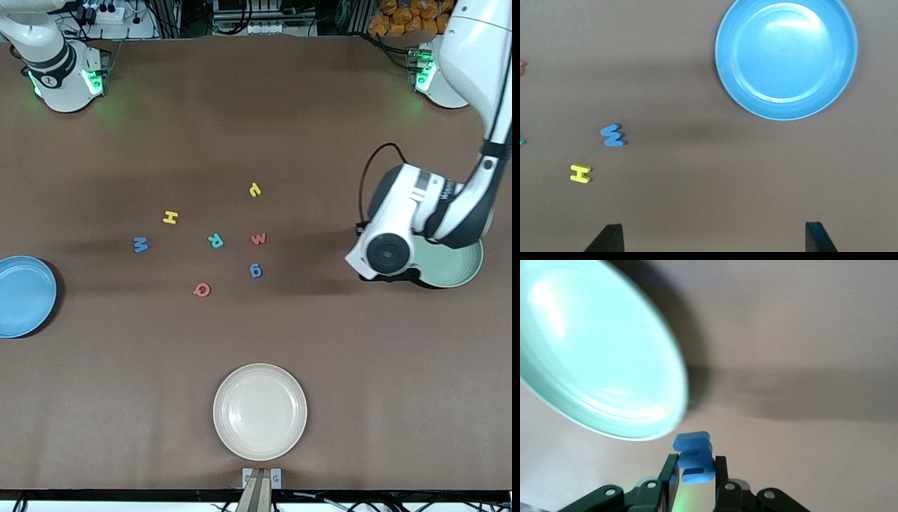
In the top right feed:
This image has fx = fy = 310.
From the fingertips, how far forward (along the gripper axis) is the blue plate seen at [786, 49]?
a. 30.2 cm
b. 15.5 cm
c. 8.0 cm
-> a
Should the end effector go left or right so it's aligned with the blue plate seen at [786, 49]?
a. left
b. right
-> b
